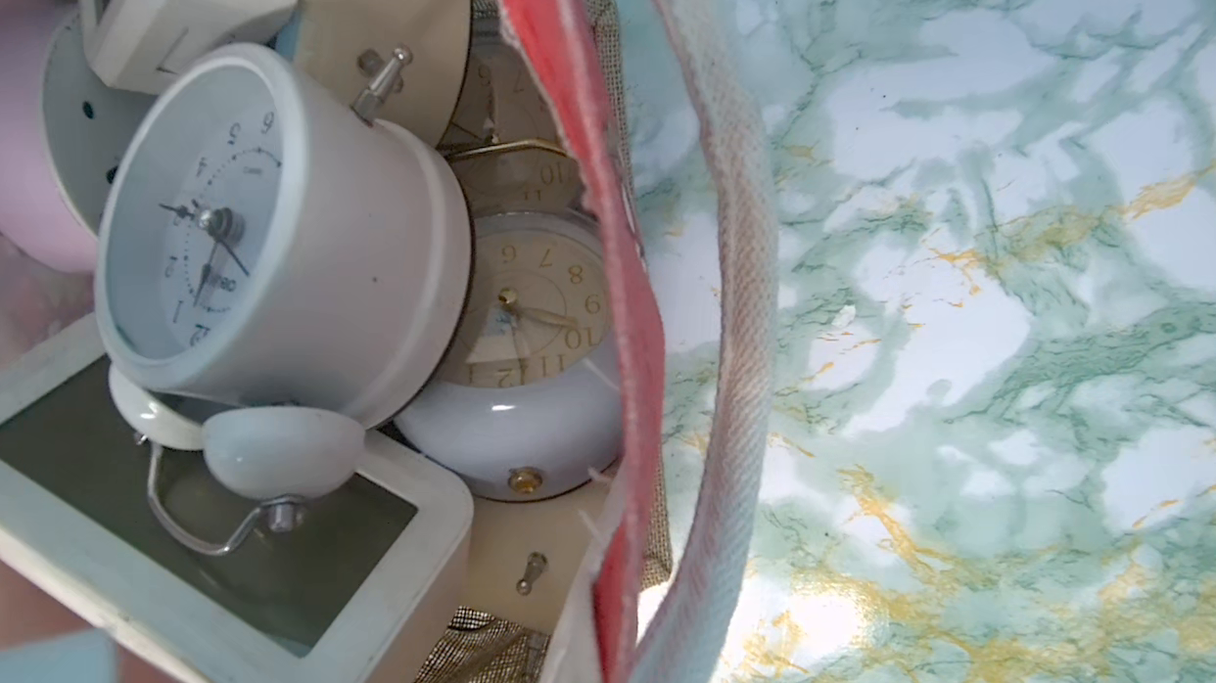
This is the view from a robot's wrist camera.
A grasp on the smooth white twin-bell clock @ (276, 232) requires a jaw opening of about 9.1 cm.
Measured in 3D, the distance from the flat screen clock @ (196, 518) to the smooth white twin-bell clock @ (276, 232) is 7.6 cm.
The camera sees the smooth white twin-bell clock @ (276, 232) at a depth of 13.7 cm.
The depth at the flat screen clock @ (196, 518) is 16.7 cm.
